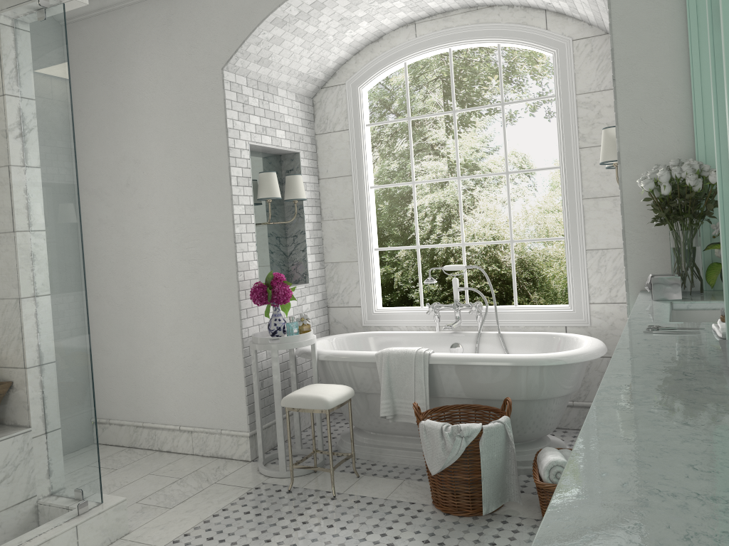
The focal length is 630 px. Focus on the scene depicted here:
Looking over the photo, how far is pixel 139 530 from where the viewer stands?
345cm

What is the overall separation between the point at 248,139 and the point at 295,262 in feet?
3.87

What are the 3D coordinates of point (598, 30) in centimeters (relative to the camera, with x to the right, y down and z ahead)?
(164, -152, 442)

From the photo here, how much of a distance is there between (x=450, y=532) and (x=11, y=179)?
276 cm

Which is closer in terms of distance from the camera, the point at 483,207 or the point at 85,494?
the point at 85,494

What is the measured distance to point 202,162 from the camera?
448 cm

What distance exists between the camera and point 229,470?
4276 mm

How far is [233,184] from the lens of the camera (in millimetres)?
4393

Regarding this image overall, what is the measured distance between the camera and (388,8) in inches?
184

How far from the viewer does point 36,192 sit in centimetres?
312

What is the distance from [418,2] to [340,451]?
10.8 feet

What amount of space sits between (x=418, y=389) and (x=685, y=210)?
1.84 meters

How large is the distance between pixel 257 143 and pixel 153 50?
3.34ft

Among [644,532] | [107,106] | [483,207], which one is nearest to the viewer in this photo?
[644,532]

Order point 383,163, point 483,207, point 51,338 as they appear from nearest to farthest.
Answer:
1. point 51,338
2. point 483,207
3. point 383,163

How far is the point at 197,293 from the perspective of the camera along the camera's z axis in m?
4.56

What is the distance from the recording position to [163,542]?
3.28m

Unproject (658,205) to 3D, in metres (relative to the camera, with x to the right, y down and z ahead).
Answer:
(1.38, -0.19, 2.96)

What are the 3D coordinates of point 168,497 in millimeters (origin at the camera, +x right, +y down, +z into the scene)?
(-1208, 1547, 3884)

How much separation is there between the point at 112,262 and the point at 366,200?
208cm

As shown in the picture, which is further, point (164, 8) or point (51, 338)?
point (164, 8)

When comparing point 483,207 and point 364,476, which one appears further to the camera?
point 483,207

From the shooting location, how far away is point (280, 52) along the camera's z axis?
462cm
